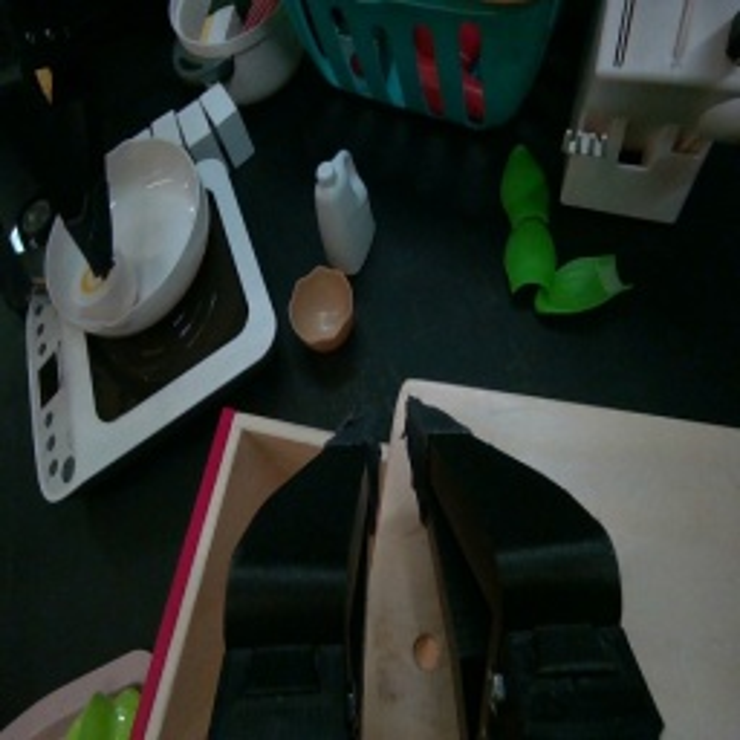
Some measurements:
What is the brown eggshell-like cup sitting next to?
It is next to a small white jug-shaped bottle.
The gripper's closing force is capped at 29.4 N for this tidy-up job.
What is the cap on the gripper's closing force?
The closing force is capped at 29.4 N.
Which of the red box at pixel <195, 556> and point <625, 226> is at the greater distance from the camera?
Point <625, 226>
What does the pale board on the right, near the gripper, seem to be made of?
It seems to be made of light-coloured wood.
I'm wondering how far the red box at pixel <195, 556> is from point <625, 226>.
About 0.302 m
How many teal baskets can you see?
Just one
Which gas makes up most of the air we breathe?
Nitrogen
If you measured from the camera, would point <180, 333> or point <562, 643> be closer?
Point <562, 643>
